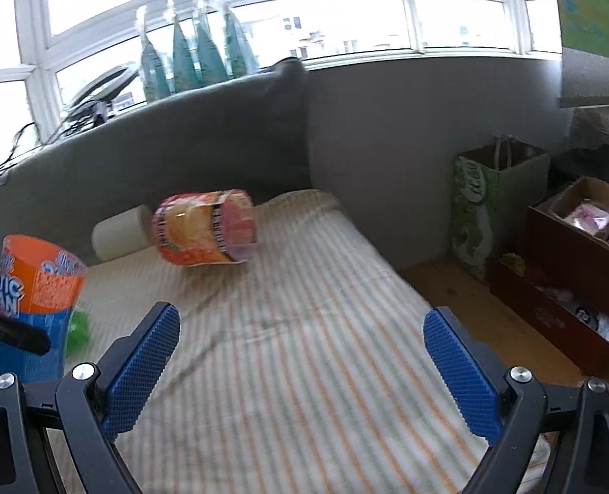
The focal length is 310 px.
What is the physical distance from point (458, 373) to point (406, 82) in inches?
19.45

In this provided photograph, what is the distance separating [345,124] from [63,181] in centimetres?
47.0

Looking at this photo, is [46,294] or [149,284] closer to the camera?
[46,294]

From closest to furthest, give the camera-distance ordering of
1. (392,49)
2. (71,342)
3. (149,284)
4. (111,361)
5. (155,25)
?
(111,361), (71,342), (149,284), (155,25), (392,49)

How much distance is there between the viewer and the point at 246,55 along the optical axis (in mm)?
516

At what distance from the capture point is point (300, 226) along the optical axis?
1.218ft

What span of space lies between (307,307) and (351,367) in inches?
3.00

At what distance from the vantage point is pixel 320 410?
17.9cm

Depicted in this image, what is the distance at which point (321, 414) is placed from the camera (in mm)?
177

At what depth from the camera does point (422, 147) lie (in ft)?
1.68

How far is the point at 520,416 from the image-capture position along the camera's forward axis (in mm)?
51

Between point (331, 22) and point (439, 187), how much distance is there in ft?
3.10

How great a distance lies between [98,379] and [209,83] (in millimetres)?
614

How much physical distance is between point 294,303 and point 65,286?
185 mm

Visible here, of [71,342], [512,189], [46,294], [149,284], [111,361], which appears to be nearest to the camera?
[111,361]

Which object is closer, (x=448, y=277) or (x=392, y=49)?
(x=448, y=277)

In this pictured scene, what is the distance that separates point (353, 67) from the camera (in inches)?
16.62

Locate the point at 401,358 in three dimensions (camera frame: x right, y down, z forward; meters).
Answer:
(0.066, 0.077, 0.198)

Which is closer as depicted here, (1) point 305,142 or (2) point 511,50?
(1) point 305,142

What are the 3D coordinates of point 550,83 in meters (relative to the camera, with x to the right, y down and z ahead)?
(0.597, -0.373, 0.500)

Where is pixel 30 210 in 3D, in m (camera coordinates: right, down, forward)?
(-0.475, -0.050, 0.387)

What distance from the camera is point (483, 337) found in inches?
18.14

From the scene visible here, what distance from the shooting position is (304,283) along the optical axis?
0.29 metres
